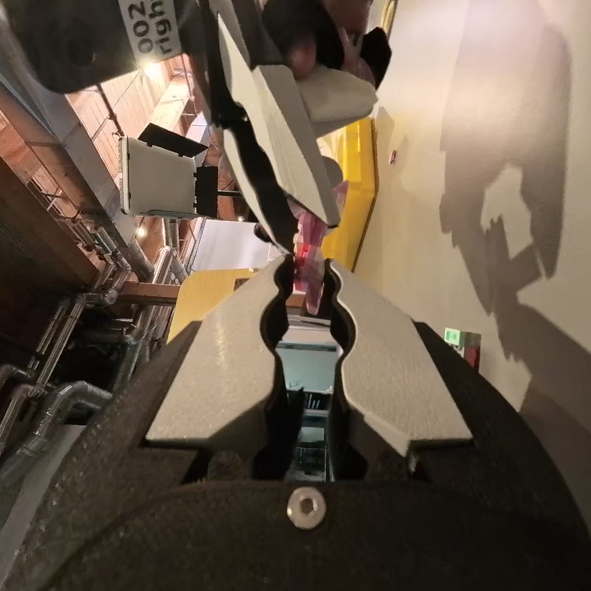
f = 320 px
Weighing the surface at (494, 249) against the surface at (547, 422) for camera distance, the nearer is the surface at (547, 422).
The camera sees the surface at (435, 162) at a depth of 243 millimetres.
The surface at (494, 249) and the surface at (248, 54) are 142 millimetres apart.
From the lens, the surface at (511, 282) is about 140 millimetres away.
